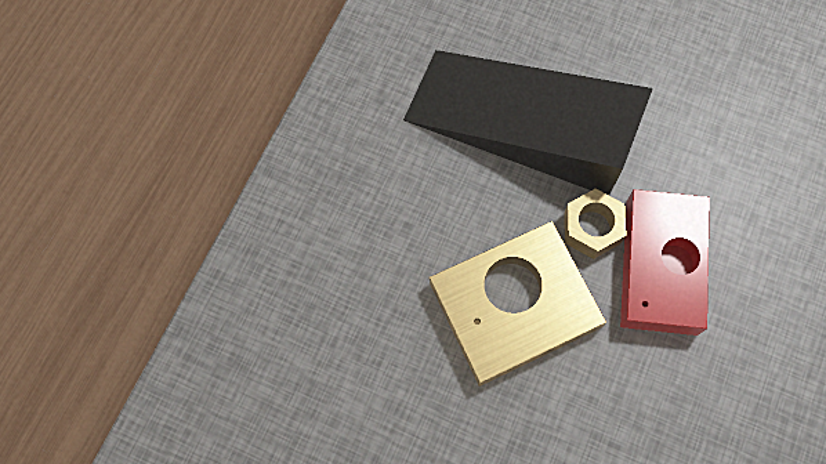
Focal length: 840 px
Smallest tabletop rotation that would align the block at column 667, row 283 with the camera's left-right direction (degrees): 83
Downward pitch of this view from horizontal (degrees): 72
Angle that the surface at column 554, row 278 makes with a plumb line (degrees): 90
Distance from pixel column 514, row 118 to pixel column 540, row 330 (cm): 14.9
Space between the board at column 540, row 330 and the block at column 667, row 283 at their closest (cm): 1.2
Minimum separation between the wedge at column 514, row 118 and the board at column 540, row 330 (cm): 3.8
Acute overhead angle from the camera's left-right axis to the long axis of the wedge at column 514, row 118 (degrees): 23
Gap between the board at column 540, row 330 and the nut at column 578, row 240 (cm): 0.5
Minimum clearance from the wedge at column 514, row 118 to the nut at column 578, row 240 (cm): 0.6
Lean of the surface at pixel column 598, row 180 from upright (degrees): 0
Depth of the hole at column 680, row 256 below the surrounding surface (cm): 1.9
